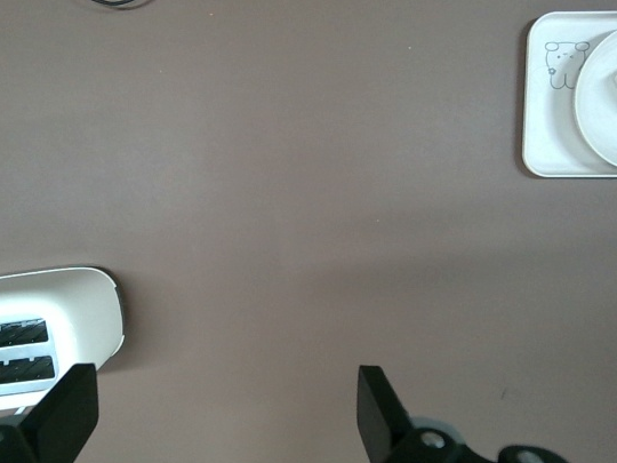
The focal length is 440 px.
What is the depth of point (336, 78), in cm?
60.9
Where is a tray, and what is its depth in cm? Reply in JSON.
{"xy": [543, 128], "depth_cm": 60.7}
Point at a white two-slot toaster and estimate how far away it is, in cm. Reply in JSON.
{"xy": [0, 340], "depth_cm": 52.0}
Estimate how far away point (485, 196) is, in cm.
61.8
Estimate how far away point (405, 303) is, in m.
0.630
